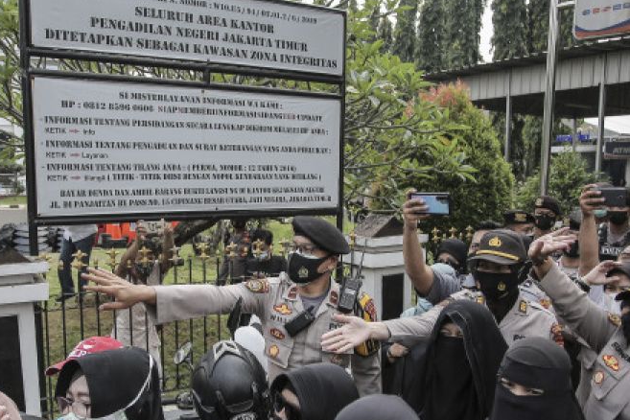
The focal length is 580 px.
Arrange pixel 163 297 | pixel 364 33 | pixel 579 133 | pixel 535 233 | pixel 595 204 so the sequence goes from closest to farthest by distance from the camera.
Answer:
pixel 163 297
pixel 595 204
pixel 364 33
pixel 535 233
pixel 579 133

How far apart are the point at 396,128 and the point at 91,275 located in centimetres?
358

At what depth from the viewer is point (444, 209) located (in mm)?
3775

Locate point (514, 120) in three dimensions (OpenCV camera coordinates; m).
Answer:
(10.21, -4.52, 31.08)

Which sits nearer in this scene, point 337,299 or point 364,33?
point 337,299

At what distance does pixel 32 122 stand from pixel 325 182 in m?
2.05

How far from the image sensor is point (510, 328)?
3381 mm

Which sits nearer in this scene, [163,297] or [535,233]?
[163,297]

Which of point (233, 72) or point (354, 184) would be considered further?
point (354, 184)

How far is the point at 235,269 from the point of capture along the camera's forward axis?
295 inches

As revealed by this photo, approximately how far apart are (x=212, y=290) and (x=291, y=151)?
1.31m

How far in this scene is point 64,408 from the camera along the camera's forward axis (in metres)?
2.95

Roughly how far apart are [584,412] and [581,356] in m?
0.39

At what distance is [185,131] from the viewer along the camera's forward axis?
3.75 metres

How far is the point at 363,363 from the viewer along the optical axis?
346cm

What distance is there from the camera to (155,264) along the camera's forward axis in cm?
468

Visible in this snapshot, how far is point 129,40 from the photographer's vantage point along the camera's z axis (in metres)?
3.53

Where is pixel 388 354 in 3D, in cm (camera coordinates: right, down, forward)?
(48, 94, 376)

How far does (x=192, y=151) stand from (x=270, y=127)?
620 mm

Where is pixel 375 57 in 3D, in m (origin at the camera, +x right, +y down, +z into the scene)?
(0.53, -1.35, 5.39)

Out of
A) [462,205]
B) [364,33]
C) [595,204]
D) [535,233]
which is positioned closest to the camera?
[595,204]

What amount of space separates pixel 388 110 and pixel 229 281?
7.17ft

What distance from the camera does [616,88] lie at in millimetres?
18531
